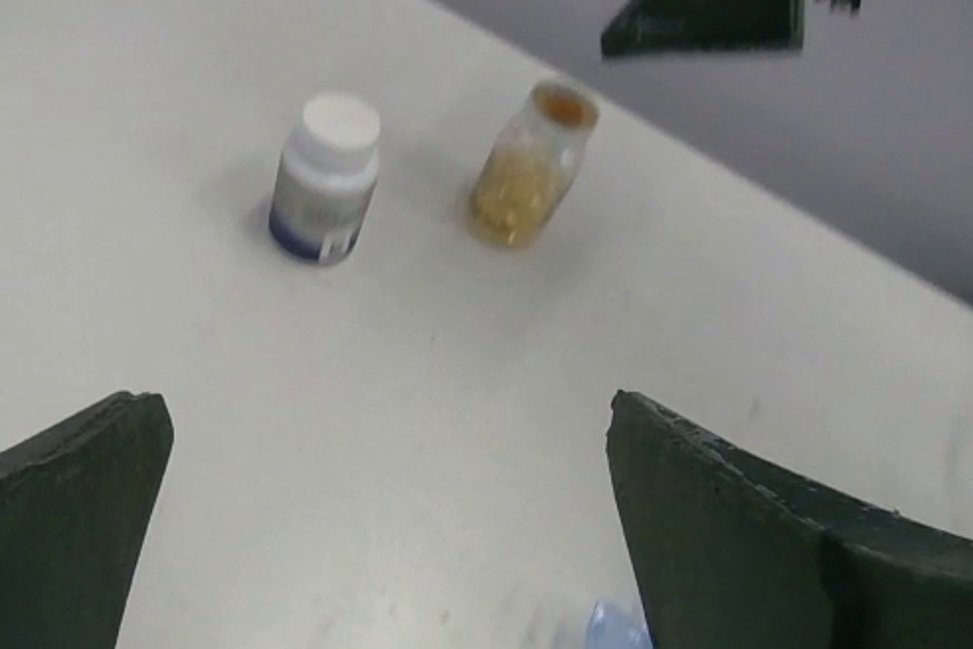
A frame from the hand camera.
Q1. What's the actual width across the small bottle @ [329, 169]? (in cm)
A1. 4.7 cm

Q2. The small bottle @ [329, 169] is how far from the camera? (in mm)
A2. 372 mm

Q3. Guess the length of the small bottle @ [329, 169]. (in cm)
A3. 8.8 cm

